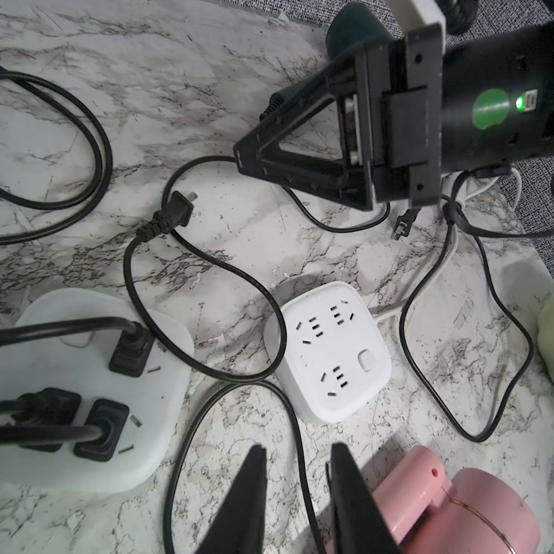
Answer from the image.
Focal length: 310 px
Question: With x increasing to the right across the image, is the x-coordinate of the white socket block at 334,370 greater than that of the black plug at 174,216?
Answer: Yes

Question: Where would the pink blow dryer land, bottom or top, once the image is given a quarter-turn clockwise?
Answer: Bottom

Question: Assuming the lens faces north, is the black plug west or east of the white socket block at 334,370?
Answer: West

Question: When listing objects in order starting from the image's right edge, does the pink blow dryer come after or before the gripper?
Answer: Before

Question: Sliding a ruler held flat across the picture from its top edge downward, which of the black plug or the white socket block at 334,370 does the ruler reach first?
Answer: The black plug

